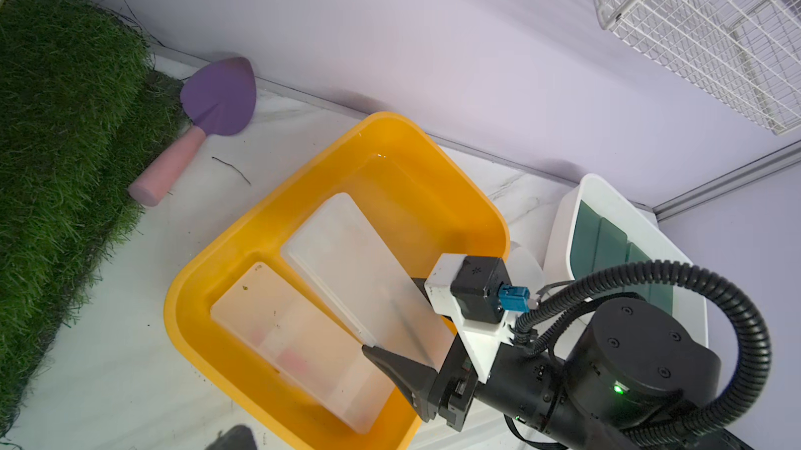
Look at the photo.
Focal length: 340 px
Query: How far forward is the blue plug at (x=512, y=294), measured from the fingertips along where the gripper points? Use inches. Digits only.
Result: 4.5
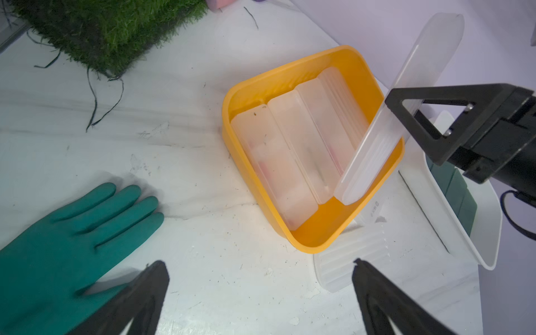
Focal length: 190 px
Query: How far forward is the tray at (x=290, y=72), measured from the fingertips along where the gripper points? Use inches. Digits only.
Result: 11.5
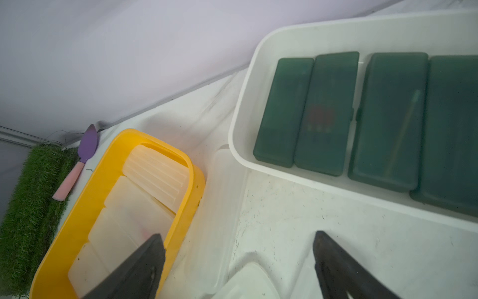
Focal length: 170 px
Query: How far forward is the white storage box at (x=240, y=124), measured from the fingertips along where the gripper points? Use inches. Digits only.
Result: 8.2
